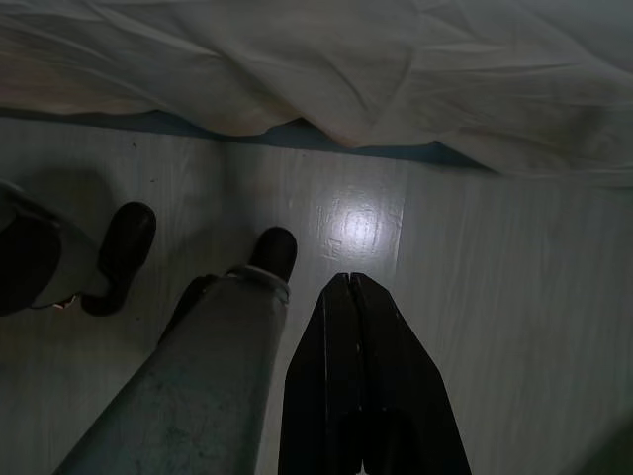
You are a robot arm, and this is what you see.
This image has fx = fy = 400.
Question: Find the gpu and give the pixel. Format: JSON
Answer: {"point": null}

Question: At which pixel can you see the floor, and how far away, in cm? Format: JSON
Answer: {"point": [515, 298], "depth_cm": 66.3}

